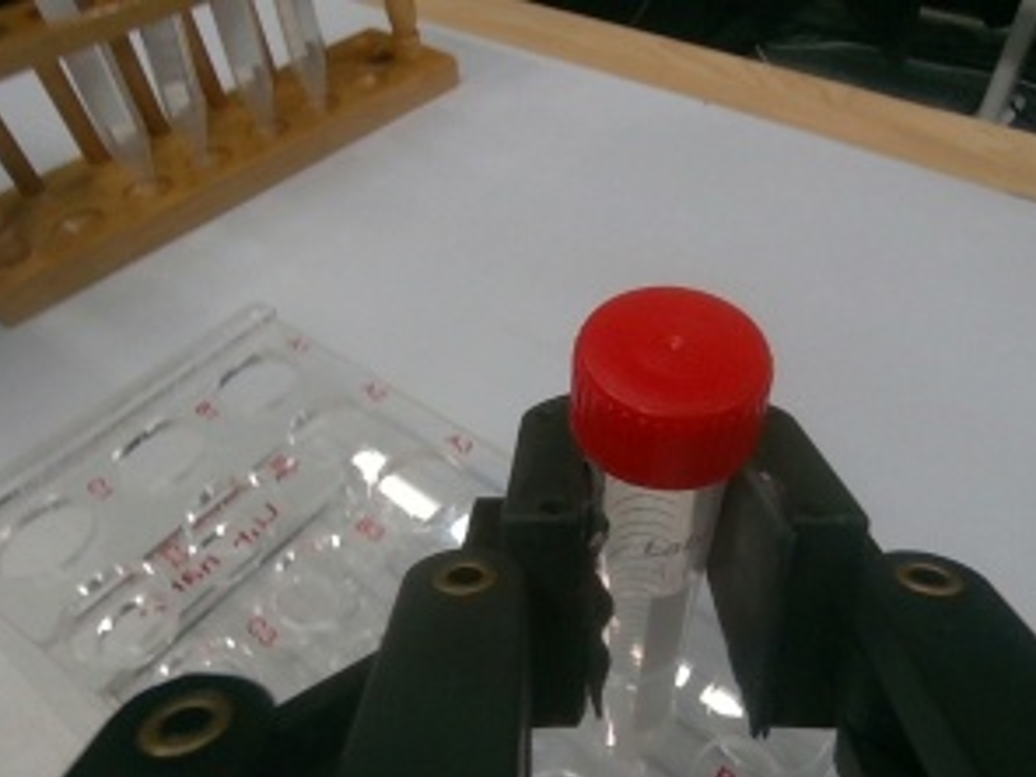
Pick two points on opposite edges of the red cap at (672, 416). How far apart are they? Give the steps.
Real size ≈ 1.8 cm
Endpoints: (672, 288), (672, 488)
Size in the image = 488 − 288 = 200 px
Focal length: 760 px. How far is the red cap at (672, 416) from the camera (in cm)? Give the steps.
Depth = focal length × real size ÷ size in the image = 760 × 1.8 ÷ 200 = 6.8 cm
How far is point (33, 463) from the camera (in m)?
0.146
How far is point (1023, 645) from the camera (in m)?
0.062
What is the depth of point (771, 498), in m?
0.076
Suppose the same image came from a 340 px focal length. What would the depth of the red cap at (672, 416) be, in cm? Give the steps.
Depth = focal length × real size ÷ size in the image = 340 × 1.8 ÷ 200 = 3.1 cm
